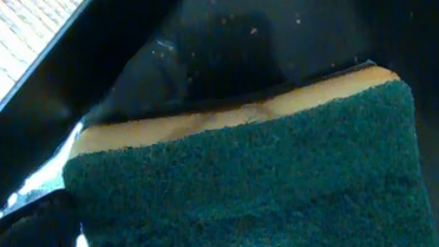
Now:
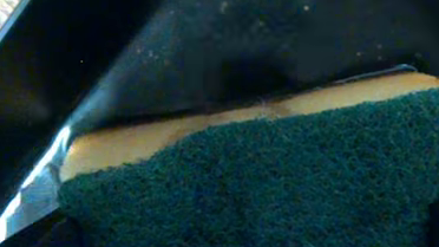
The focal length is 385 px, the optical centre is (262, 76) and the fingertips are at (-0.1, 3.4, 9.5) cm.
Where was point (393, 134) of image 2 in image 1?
[358, 125]
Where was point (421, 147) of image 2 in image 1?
[382, 132]
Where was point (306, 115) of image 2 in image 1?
[289, 116]
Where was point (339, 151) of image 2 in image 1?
[317, 143]
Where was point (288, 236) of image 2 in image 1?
[278, 209]
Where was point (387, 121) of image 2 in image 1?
[353, 115]
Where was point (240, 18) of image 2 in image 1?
[234, 31]
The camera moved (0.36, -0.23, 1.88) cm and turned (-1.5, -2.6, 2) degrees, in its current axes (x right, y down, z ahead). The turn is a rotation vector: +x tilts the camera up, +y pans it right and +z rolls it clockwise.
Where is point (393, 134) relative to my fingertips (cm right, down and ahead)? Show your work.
In image 1: (358, 125)
Lens distortion: small
Corrected for the turn = (358, 125) rotated by (1.5, 2.6, -2) degrees = (378, 112)
Shift in y = 112 - 134 = -22 px
Pixels from centre = 112 - 76 = 36 px
Depth = (focal length * move down - pixels from centre * move ahead) / shift = (385 * (-0.23) - 36 * 1.88) / (-22) = (-88.55 - 67.68) / (-22) = -156.23 / (-22) = 7.1 cm
Right of the camera = (x - centre x) * depth / focal length = (393 - 262) * 7.1 / 385 = 2.4 cm
Down from the camera = (y - centre y) * depth / focal length = (134 - 76) * 7.1 / 385 = 1.1 cm
From the fingertips = (right, down, depth) - fingertips = (2.4, 1.1, 7.1) - (-0.1, 3.4, 9.5) = (2.5, -2.3, -2.4) cm
Between the fingers? no
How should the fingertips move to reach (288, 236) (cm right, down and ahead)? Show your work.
In image 1: (278, 209)
Lens distortion: small
Corrected for the turn = (278, 209) rotated by (1.5, 2.6, -2) degrees = (300, 197)
Shift in y = 197 - 236 = -39 px
Pixels from centre = 197 - 76 = 121 px
Depth = (focal length * move down - pixels from centre * move ahead) / shift = (385 * (-0.23) - 121 * 1.88) / (-39) = (-88.55 - 227.48) / (-39) = -316.03 / (-39) = 8.1 cm
Right of the camera = (x - centre x) * depth / focal length = (288 - 262) * 8.1 / 385 = 0.5 cm
Down from the camera = (y - centre y) * depth / focal length = (236 - 76) * 8.1 / 385 = 3.4 cm
From the fingertips = (right, down, depth) - fingertips = (0.5, 3.4, 8.1) - (-0.1, 3.4, 9.5) = (0.6, 0.0, -1.4) cm
Between the fingers? yes
